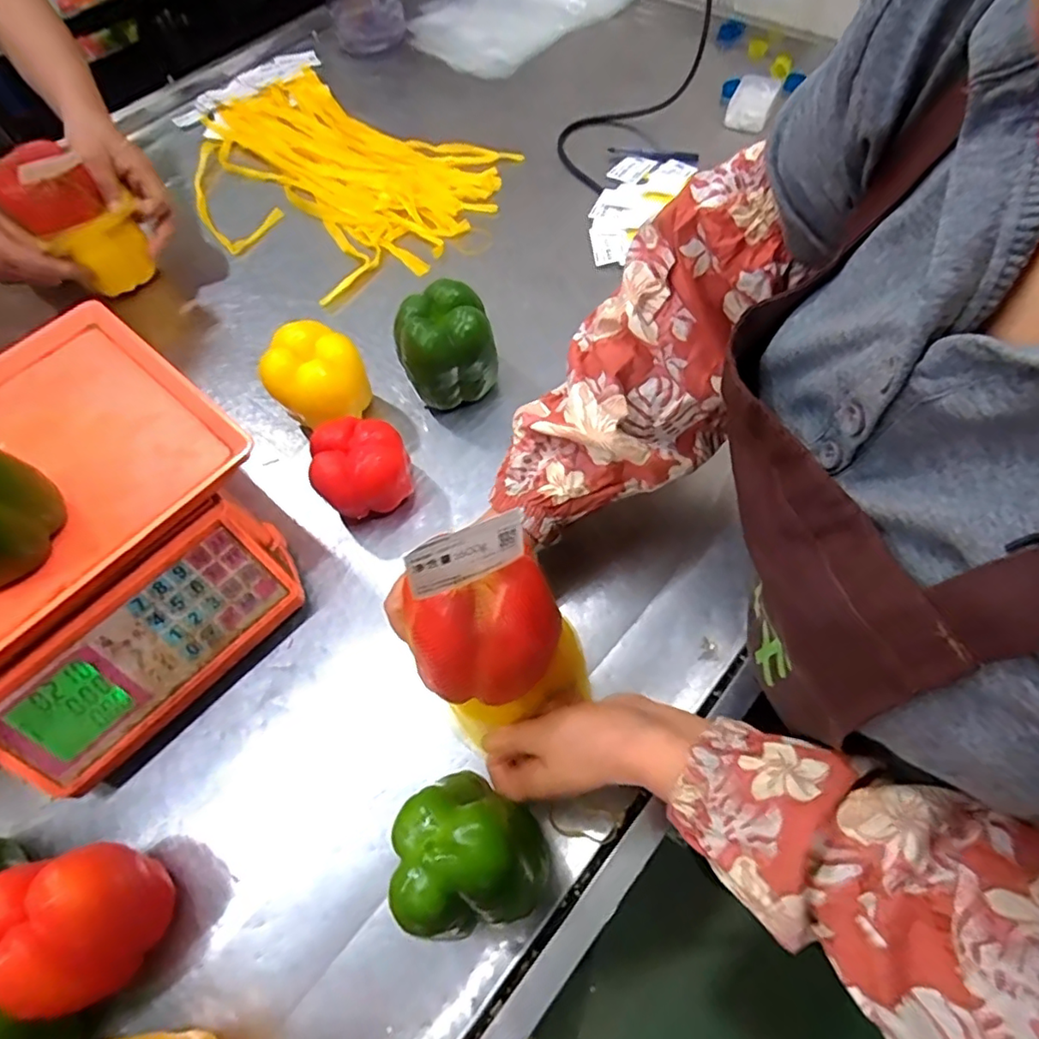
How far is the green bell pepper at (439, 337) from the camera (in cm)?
54.5
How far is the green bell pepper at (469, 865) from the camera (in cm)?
32.6
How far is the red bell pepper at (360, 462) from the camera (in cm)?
50.4
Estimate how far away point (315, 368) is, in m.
0.51
